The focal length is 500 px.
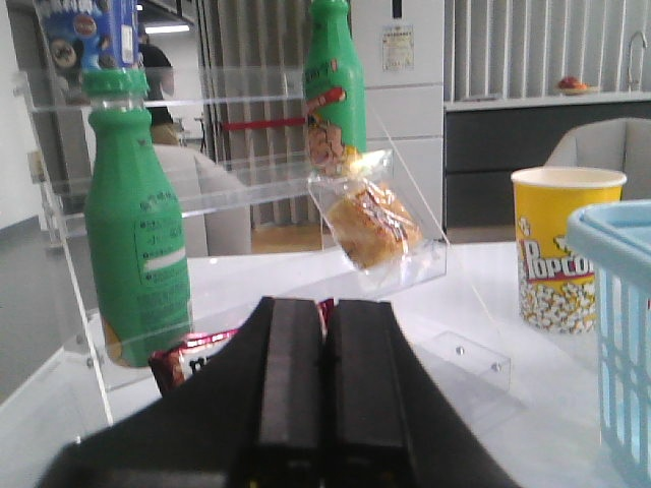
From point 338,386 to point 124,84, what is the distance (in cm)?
31.4

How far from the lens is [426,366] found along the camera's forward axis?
539 mm

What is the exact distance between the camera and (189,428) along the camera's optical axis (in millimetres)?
69

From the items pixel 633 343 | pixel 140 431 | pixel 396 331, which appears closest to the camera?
pixel 140 431

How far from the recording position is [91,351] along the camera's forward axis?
1.071 ft

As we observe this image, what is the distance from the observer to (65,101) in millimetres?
457

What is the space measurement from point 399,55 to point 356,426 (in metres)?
3.379

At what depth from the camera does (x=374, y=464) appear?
7.0 cm

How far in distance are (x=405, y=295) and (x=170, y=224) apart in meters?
0.449

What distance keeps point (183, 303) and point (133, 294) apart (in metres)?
0.039

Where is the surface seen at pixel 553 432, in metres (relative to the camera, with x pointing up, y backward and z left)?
(-0.177, -0.423, -0.191)

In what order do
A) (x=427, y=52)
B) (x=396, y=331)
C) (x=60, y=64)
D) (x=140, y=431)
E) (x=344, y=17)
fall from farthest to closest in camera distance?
(x=427, y=52) → (x=344, y=17) → (x=60, y=64) → (x=396, y=331) → (x=140, y=431)

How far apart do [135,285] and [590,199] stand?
1.496 feet

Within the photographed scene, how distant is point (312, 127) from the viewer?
21.32 inches

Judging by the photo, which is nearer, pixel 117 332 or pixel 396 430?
pixel 396 430

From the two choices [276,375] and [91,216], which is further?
[91,216]

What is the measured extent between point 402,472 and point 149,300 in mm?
314

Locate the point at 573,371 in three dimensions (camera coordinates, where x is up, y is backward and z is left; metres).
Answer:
(-0.152, -0.509, -0.250)

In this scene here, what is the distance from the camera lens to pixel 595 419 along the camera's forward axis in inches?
17.13

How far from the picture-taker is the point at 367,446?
0.069m

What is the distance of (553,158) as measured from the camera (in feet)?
5.393

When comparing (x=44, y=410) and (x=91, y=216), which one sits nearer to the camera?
(x=91, y=216)

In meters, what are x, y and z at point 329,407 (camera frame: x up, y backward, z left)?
(-0.030, -0.081, 0.000)
